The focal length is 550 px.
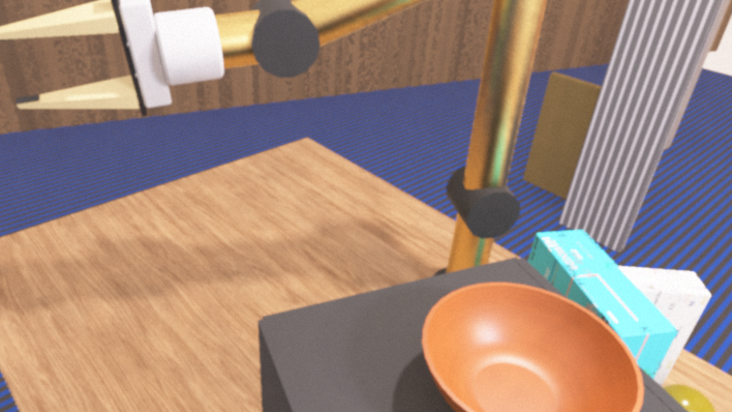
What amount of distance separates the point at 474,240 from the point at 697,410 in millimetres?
300

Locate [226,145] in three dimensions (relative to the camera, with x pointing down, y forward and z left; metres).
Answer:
(-0.315, 2.854, 0.725)

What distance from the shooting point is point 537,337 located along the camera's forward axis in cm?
41.3

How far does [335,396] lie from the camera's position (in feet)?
1.223

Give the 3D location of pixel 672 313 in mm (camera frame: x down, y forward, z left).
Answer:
(116, 617, -332)

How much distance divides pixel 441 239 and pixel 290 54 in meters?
0.488

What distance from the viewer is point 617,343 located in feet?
1.233

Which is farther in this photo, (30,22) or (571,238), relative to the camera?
(571,238)

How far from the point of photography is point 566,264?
0.589 m

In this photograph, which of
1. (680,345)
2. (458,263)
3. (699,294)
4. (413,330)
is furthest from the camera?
(458,263)

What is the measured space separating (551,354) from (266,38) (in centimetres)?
38.9

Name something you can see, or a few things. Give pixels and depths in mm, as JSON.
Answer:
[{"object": "bowl", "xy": [531, 368], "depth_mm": 404}]

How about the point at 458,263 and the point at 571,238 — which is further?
the point at 458,263

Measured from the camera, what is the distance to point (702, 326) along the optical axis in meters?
1.954

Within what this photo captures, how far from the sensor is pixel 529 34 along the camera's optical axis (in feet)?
1.932

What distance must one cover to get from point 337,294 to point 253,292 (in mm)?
123

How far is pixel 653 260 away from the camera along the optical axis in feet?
7.429

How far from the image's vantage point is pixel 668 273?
0.628m
